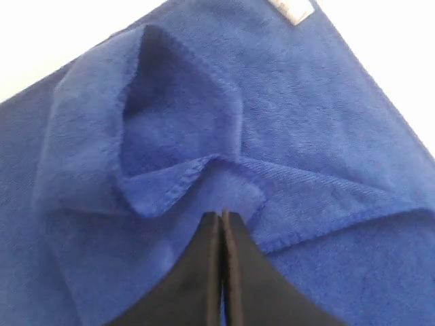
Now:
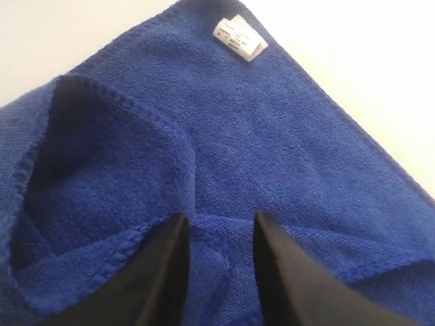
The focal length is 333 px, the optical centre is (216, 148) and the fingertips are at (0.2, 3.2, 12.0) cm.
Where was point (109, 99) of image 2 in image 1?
[175, 50]
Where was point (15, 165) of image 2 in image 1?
[113, 97]
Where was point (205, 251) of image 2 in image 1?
[246, 185]
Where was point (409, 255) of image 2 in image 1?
[409, 204]
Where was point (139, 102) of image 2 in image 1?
[199, 55]
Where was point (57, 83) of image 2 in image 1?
[145, 32]
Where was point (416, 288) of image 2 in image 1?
[411, 231]
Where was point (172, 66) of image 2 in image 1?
[226, 24]
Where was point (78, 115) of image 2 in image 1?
[150, 61]
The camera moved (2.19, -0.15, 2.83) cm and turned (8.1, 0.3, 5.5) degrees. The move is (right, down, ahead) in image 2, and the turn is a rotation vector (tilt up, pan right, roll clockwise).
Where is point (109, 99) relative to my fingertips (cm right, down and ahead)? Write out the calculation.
In image 1: (175, 50)
Lens distortion: small
With the camera's turn undone = (175, 50) rotated by (-8.1, -0.3, -5.5) degrees = (168, 104)
Shift in x = 168 - 109 = 59 px
Pixels from centre = 168 - 216 = -48 px
Depth = (focal length × move right - pixels from centre × move ahead) / shift = (333 × 2.19 - (-48) × 2.83) / 59 = (729.27 - (-135.84)) / 59 = 865.11 / 59 = 14.7 cm
Right of the camera = (x - centre x) × depth / focal length = (109 - 216) × 14.7 / 333 = -4.7 cm
Down from the camera = (y - centre y) × depth / focal length = (99 - 148) × 14.7 / 333 = -2.2 cm
From the fingertips = (right, down, depth) - fingertips = (-4.7, -2.2, 14.7) - (0.2, 3.2, 12.0) = (-4.9, -5.4, 2.7) cm
Is that point where the fingertips would close? no
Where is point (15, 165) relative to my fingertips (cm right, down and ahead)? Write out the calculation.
In image 1: (113, 97)
Lens distortion: small
With the camera's turn undone = (113, 97) rotated by (-8.1, -0.3, -5.5) degrees = (110, 154)
Shift in x = 110 - 15 = 95 px
Pixels from centre = 110 - 216 = -106 px
Depth = (focal length × move right - pixels from centre × move ahead) / shift = (333 × 2.19 - (-106) × 2.83) / 95 = (729.27 - (-299.98)) / 95 = 1029.25 / 95 = 10.8 cm
Right of the camera = (x - centre x) × depth / focal length = (15 - 216) × 10.8 / 333 = -6.5 cm
Down from the camera = (y - centre y) × depth / focal length = (165 - 148) × 10.8 / 333 = 0.6 cm
From the fingertips = (right, down, depth) - fingertips = (-6.5, 0.6, 10.8) - (0.2, 3.2, 12.0) = (-6.7, -2.6, -1.2) cm
Is that point where the fingertips would close? no
